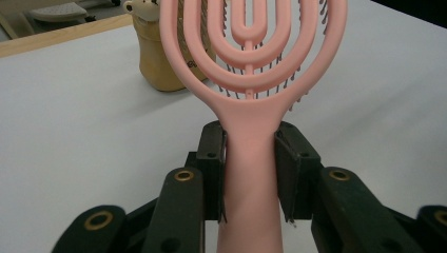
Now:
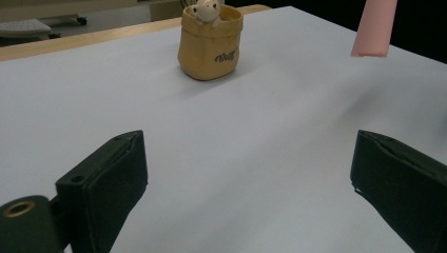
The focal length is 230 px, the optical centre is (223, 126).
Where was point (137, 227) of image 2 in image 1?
out of view
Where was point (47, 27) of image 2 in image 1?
[84, 10]
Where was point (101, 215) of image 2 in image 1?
on the gripper
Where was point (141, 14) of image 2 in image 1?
out of view
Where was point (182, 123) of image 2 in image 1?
[118, 154]
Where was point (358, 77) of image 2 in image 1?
[384, 85]
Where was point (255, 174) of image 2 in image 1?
hidden
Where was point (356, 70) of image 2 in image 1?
[384, 73]
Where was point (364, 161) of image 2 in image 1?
on the gripper
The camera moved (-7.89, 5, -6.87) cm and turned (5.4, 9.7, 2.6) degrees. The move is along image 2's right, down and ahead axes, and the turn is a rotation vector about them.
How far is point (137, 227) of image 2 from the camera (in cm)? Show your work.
Same point in image 1: out of view, so can't triangulate
Estimated depth: about 16.4 cm
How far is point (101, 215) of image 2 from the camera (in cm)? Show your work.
Same point in image 1: it moves with the camera, so can't triangulate
Estimated depth: about 6.2 cm
